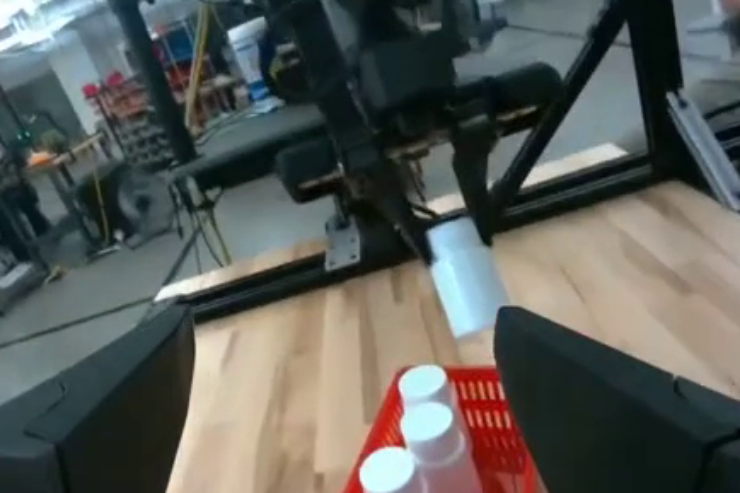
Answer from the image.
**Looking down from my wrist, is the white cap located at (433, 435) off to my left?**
Nope.

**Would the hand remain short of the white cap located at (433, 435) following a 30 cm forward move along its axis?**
Nope.

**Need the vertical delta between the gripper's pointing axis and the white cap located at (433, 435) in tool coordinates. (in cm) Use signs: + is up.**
-18.4

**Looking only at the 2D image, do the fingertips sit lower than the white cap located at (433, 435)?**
Nope.

